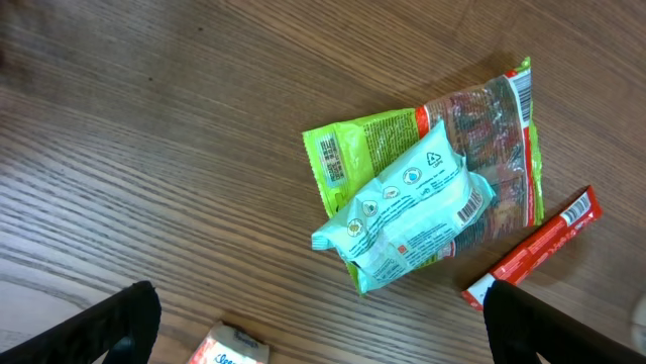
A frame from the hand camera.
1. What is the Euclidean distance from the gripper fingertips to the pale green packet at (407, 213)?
148 millimeters
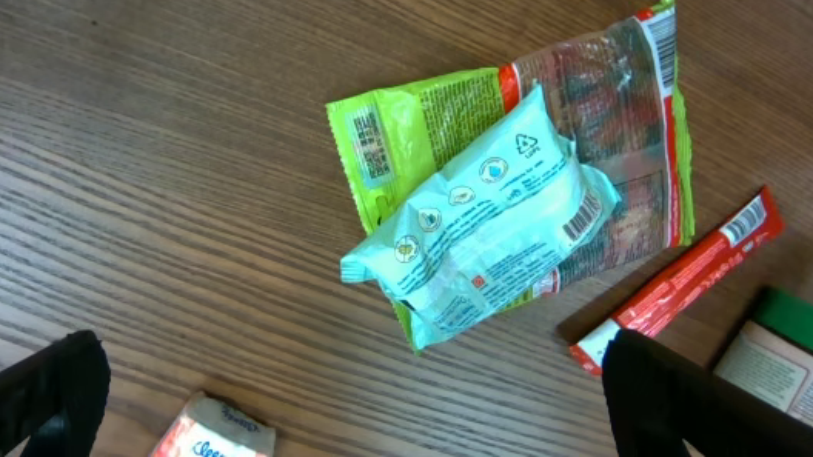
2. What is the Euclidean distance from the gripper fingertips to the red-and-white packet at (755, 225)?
310 millimeters
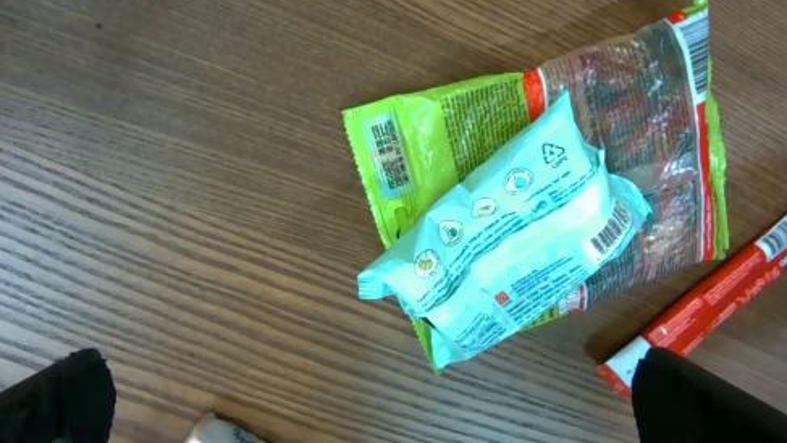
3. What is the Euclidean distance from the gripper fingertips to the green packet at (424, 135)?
153 millimeters
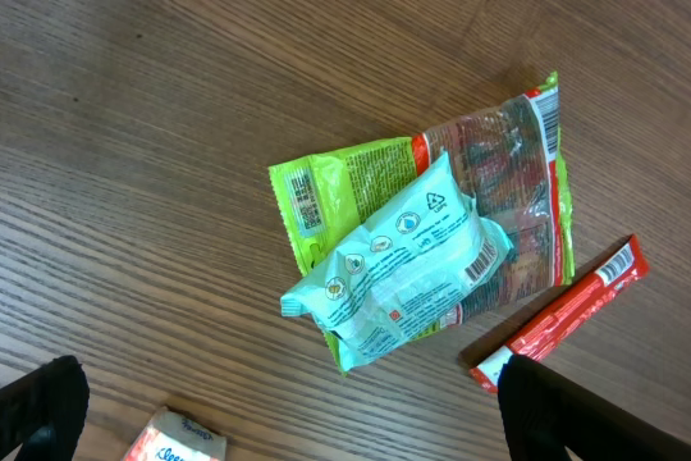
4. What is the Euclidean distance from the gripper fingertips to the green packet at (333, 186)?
153 millimeters
